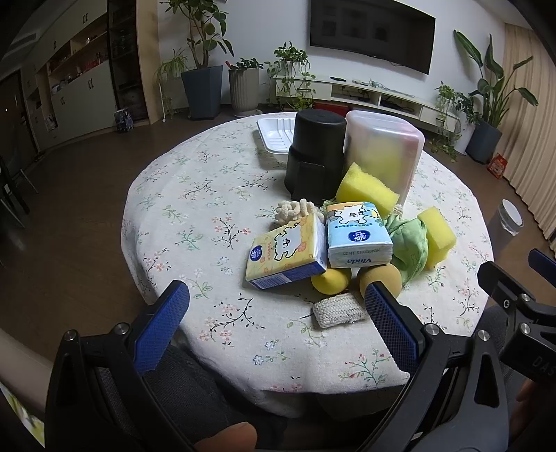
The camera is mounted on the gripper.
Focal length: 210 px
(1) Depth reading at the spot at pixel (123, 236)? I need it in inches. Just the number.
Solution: 11.4
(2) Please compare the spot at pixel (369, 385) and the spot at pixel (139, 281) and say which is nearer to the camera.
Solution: spot at pixel (369, 385)
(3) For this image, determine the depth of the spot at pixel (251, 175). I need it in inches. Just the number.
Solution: 13.5
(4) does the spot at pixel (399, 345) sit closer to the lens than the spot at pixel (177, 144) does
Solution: yes
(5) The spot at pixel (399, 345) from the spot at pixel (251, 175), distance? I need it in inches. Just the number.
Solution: 12.5
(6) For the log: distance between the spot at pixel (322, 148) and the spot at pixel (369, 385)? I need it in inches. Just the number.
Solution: 10.4
